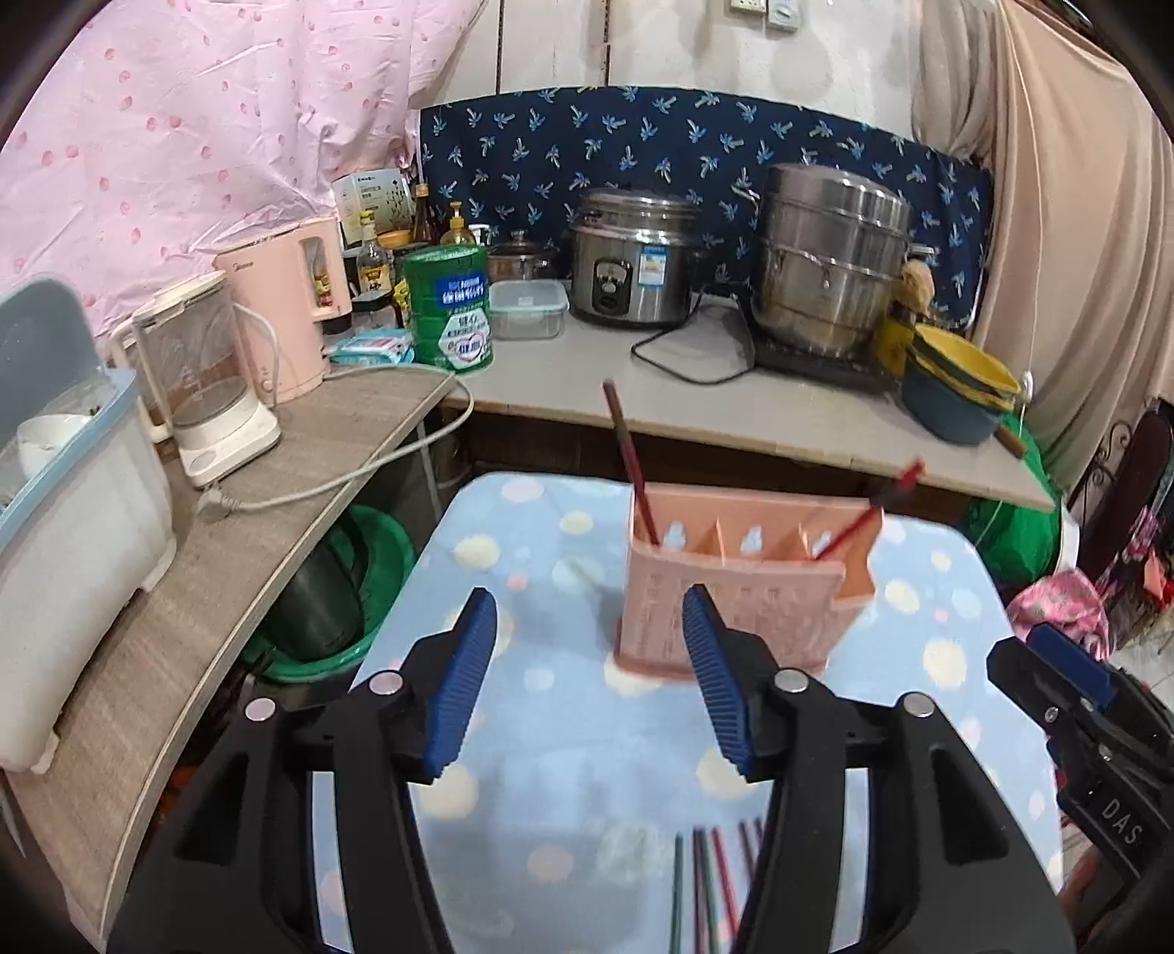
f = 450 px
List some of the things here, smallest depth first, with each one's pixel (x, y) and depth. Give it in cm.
pink plastic utensil holder: [748, 548]; 32.5 cm
stainless steel steamer pot: [836, 244]; 56.3 cm
green tin can: [448, 285]; 57.1 cm
silver rice cooker: [634, 250]; 72.2 cm
clear plastic container: [524, 309]; 73.2 cm

